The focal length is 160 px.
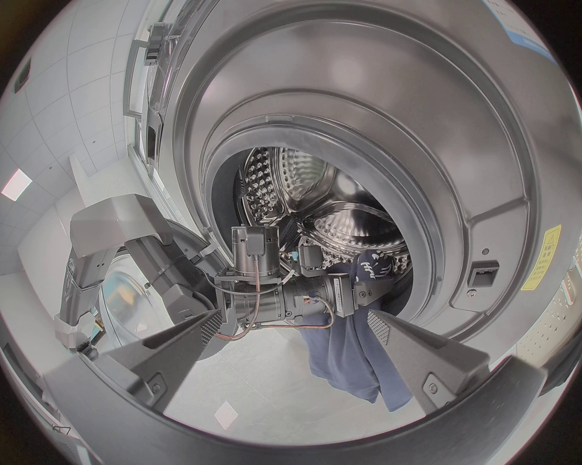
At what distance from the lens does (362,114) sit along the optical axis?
0.220 feet

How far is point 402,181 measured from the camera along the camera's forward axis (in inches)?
2.87

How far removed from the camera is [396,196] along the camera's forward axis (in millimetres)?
79

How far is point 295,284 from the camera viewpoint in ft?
0.594

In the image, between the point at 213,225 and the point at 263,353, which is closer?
the point at 213,225

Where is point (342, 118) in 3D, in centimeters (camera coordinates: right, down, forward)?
(2.9, -6.3, 7.4)

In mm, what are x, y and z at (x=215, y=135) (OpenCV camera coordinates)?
(-76, -98, 135)

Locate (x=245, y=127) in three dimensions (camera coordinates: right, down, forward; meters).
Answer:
(-0.036, -0.082, 0.107)

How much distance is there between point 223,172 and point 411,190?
187mm

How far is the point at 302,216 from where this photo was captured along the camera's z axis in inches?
21.33

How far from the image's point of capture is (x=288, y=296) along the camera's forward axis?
0.170m

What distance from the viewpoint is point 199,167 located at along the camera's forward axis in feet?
0.610

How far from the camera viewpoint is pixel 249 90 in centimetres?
8.8

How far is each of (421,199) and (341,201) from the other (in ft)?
1.191

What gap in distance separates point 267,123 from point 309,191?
38.3cm

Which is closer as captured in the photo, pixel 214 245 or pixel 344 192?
pixel 214 245

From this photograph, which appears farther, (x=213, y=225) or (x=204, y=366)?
(x=204, y=366)

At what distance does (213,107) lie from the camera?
11.3cm

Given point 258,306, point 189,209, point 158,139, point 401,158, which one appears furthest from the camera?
point 189,209

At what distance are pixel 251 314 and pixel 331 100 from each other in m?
0.195

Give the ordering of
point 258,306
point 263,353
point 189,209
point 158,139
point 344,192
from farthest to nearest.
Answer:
point 263,353 → point 344,192 → point 189,209 → point 158,139 → point 258,306

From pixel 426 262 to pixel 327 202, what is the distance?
0.381 metres

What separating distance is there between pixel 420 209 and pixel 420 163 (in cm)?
2.6
